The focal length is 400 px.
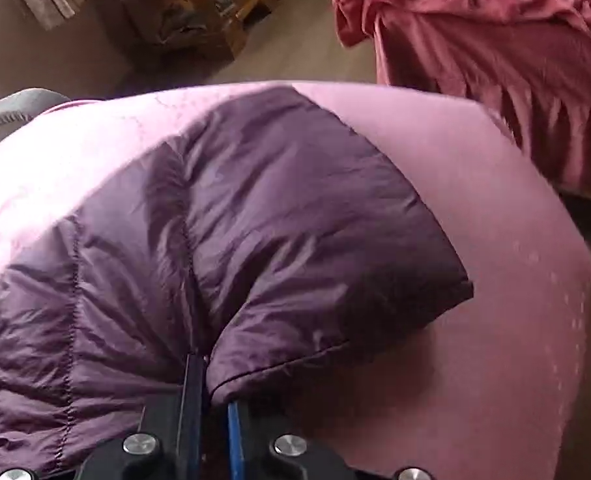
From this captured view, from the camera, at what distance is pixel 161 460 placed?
0.214 feet

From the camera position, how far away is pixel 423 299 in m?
0.11

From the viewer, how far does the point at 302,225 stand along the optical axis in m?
0.12

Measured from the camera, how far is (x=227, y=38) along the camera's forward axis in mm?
1422

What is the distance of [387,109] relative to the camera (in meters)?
0.22

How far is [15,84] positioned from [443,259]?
61.60 inches

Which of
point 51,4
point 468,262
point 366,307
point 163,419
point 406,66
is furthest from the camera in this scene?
point 51,4

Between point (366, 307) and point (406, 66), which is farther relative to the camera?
point (406, 66)

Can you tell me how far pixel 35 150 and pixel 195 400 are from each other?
36.2 centimetres

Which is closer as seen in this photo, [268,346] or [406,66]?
[268,346]

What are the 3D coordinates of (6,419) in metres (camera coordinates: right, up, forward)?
(-0.119, -0.077, 0.124)

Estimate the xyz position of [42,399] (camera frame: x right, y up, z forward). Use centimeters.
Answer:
(-9.9, -6.4, 12.7)

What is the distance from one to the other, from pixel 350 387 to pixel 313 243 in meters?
0.06

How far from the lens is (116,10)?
1379 mm

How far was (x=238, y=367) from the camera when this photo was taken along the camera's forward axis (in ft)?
0.31

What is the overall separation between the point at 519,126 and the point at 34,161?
24.44 inches

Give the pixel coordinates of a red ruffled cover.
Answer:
[566,28]

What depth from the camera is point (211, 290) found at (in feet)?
0.41
